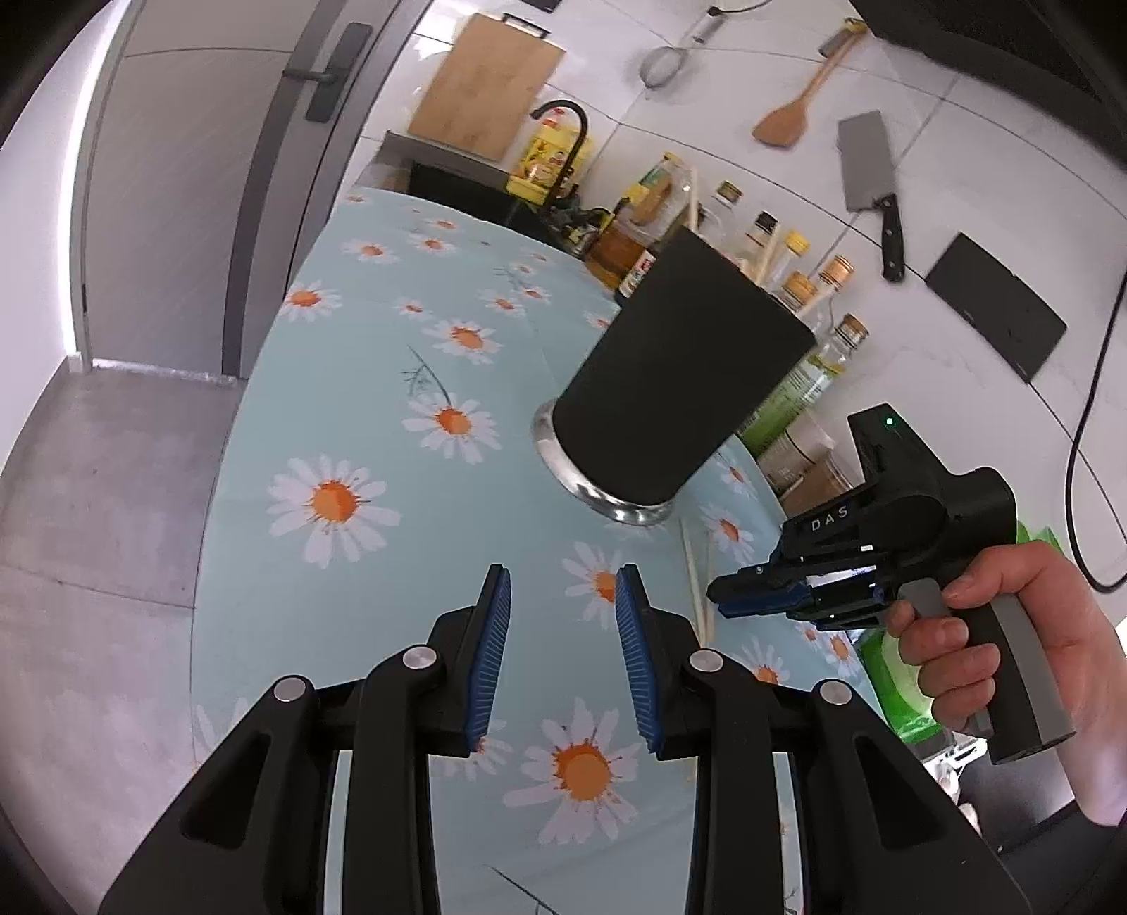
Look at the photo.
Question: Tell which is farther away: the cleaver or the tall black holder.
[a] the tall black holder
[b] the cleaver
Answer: b

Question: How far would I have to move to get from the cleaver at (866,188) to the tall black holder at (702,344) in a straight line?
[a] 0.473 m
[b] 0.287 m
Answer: a

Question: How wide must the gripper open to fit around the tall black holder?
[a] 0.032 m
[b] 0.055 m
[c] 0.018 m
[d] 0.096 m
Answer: d

